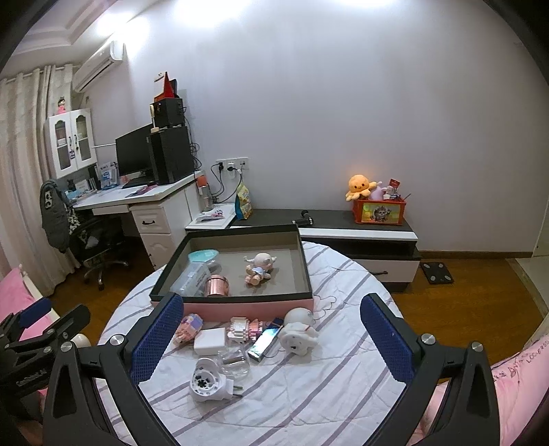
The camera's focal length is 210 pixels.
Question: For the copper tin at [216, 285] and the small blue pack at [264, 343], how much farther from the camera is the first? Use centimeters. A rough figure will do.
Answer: About 7 cm

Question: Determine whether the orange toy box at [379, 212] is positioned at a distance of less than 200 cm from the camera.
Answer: Yes

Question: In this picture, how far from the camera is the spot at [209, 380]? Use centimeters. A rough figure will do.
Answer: About 22 cm

